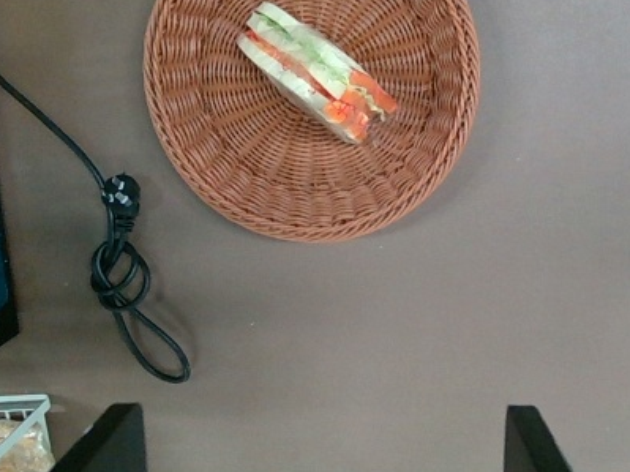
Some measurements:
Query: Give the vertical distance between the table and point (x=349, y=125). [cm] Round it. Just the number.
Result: 10
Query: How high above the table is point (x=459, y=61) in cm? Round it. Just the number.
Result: 5
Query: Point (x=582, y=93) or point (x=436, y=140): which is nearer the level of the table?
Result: point (x=582, y=93)
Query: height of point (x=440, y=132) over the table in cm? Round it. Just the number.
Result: 4
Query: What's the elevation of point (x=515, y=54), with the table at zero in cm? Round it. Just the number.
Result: 0
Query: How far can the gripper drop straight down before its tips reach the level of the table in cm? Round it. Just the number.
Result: 45
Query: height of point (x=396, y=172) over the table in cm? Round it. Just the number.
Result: 2
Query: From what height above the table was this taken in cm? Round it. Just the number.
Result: 60
